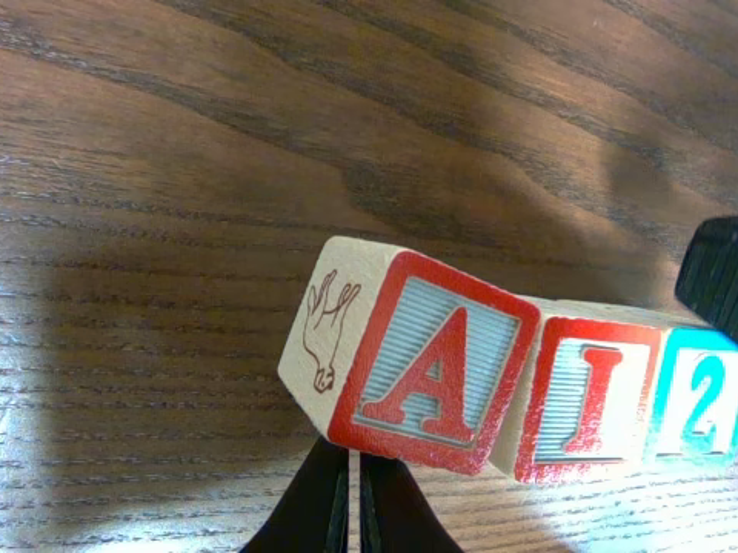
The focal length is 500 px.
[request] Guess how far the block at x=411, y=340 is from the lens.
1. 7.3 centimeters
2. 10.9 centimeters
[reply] 1
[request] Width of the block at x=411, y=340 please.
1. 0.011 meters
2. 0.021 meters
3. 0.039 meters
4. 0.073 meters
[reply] 3
